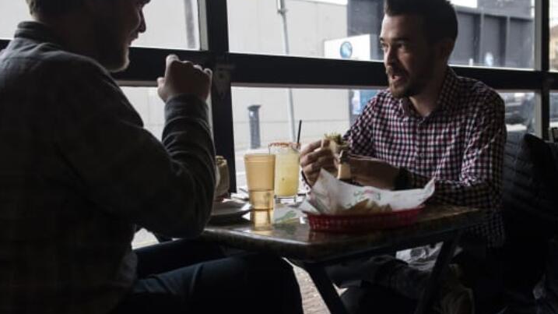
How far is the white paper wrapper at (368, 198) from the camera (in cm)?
139.9
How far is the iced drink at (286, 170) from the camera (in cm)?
187.3
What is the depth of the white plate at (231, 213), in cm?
159.9
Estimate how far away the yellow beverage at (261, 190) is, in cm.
164.6
